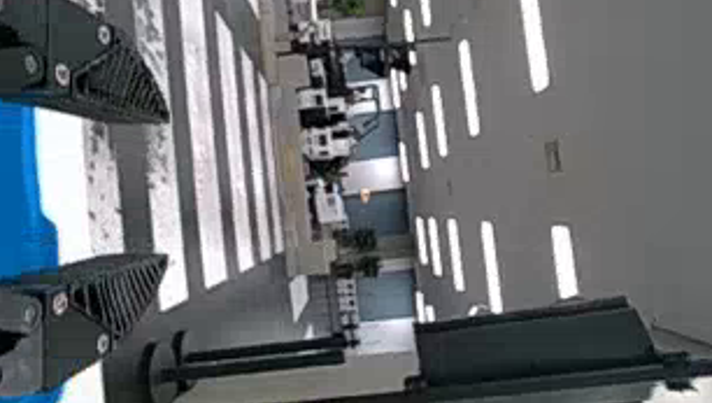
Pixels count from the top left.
I need to know which of point [389, 57] and point [475, 138] is farther from the camera.
Answer: Point [389, 57]
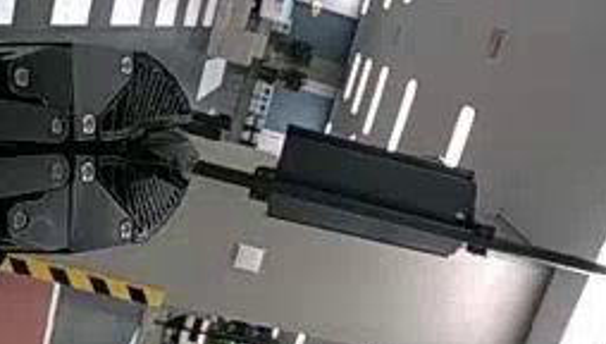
I need to know which of point [549, 82] and point [244, 206] is farther from the camera.
Answer: Point [549, 82]
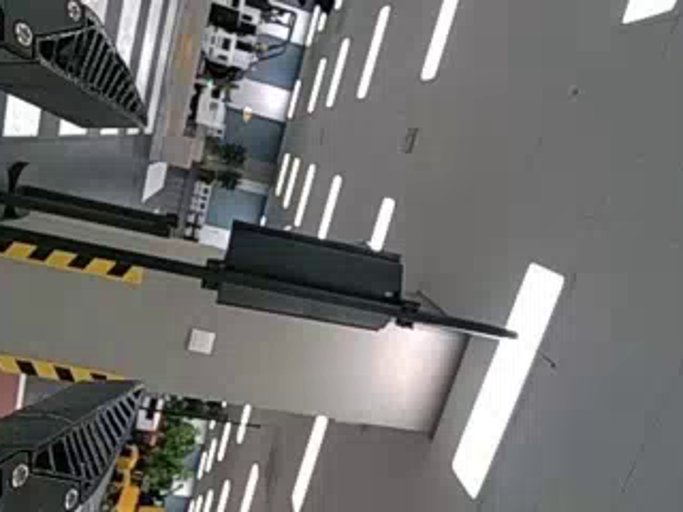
I need to know which of point [607, 244] and point [415, 346] is farther from the camera.
Answer: Point [415, 346]
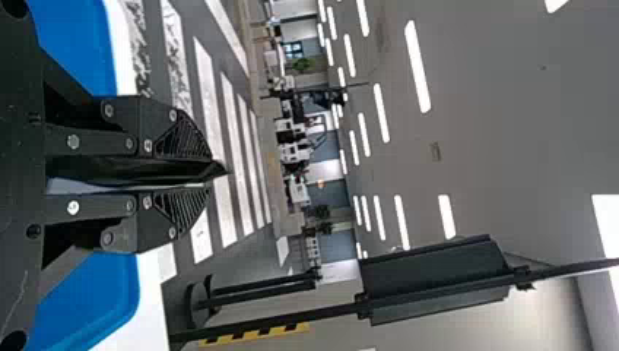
I need to know which of point [305, 16] and point [464, 160] is farther from the camera.
Answer: Point [305, 16]
